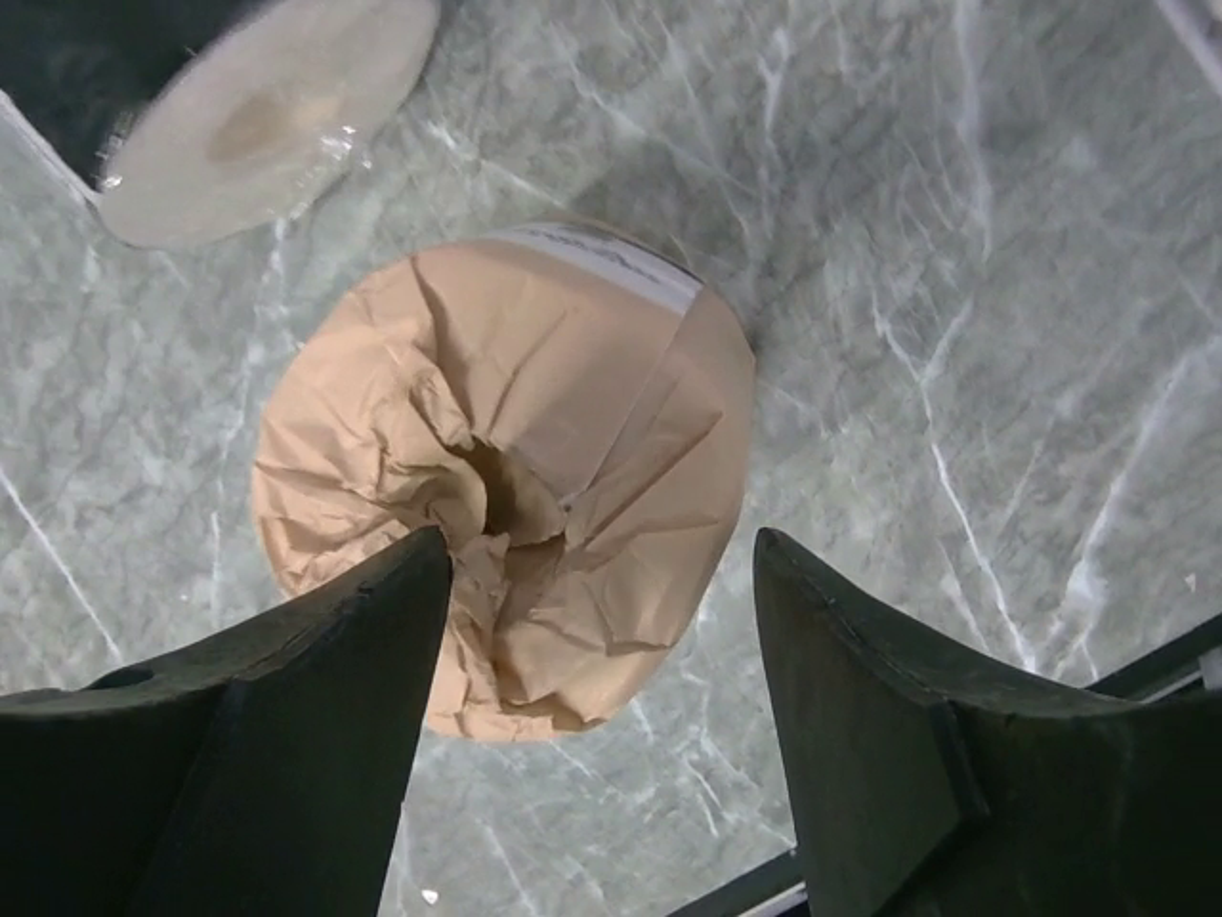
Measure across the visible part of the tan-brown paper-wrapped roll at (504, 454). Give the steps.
Physical span: about 9.2 cm
Edges: (333, 314), (695, 610)
Span in pixels = sqrt((695 - 333)^2 + (610 - 314)^2) = 468 px
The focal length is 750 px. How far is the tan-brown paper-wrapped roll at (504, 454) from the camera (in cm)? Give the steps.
Depth = focal length * physical span / span in pixels = 750 * 9.2 / 468 = 14.7 cm
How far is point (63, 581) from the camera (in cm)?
32.1
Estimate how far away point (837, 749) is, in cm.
9.0
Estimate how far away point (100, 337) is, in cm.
27.7
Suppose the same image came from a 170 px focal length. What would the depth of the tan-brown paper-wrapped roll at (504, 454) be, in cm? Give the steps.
Depth = focal length * physical span / span in pixels = 170 * 9.2 / 468 = 3.3 cm
